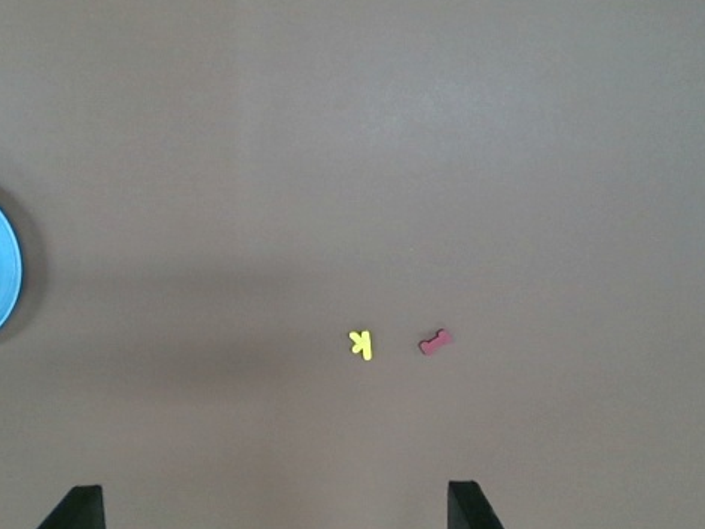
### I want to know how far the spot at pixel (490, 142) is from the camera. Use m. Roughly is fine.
0.62

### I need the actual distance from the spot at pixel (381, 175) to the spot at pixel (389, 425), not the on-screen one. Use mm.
283

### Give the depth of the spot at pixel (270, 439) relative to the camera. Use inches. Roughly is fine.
26

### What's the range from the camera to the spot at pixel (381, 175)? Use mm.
624

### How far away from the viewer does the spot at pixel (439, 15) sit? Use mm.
602

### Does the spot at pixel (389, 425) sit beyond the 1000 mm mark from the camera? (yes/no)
no

